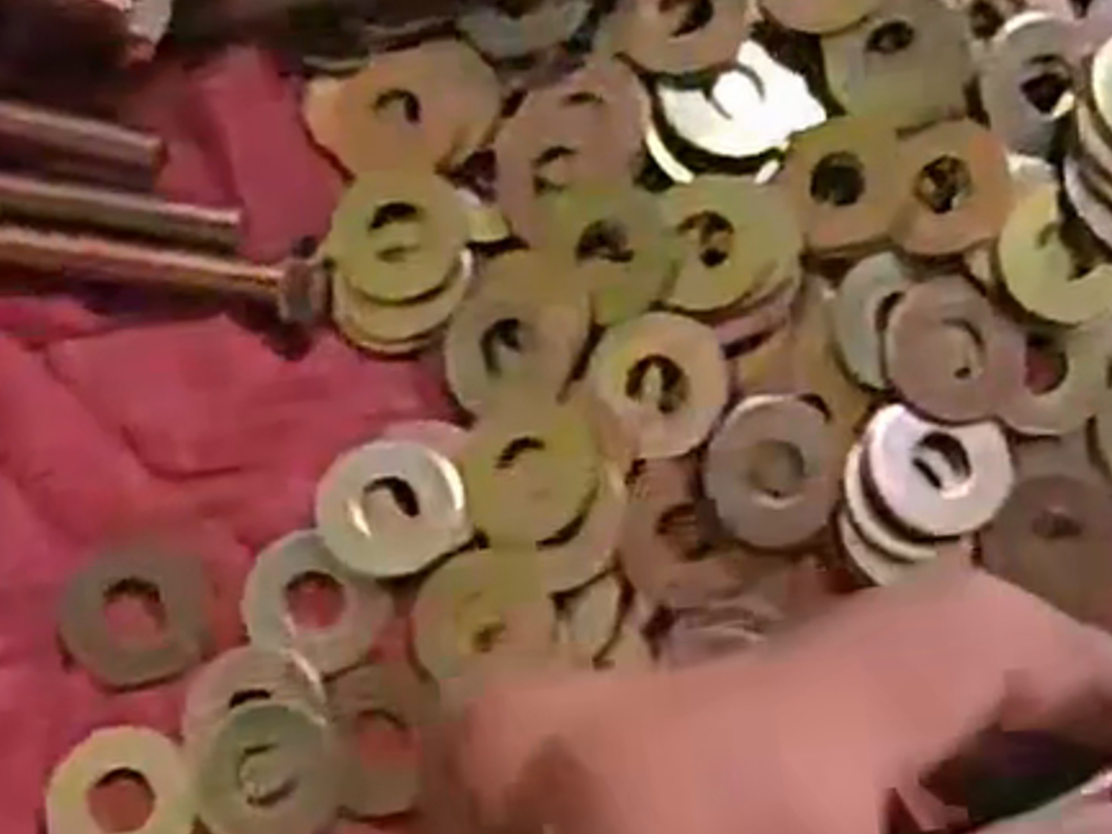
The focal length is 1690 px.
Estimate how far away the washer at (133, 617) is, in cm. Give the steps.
Edges: (56, 615), (212, 615)
Real span ≈ 2.6 cm
Span in the image = 212 - 56 = 156 px
Distance from the camera = focal length * real span / span in the image = 1690 * 2.6 / 156 = 28.2 cm
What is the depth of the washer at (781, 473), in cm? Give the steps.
Edges: (770, 393), (770, 553)
Real span ≈ 2.7 cm
Span in the image = 553 - 393 = 160 px
Distance from the camera = focal length * real span / span in the image = 1690 * 2.7 / 160 = 28.5 cm
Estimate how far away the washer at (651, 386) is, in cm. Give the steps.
Edges: (659, 311), (659, 462)
Real span ≈ 2.5 cm
Span in the image = 462 - 311 = 151 px
Distance from the camera = focal length * real span / span in the image = 1690 * 2.5 / 151 = 28.0 cm
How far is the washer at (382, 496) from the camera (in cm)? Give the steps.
Edges: (312, 505), (467, 505)
Real span ≈ 2.6 cm
Span in the image = 467 - 312 = 155 px
Distance from the camera = focal length * real span / span in the image = 1690 * 2.6 / 155 = 28.3 cm
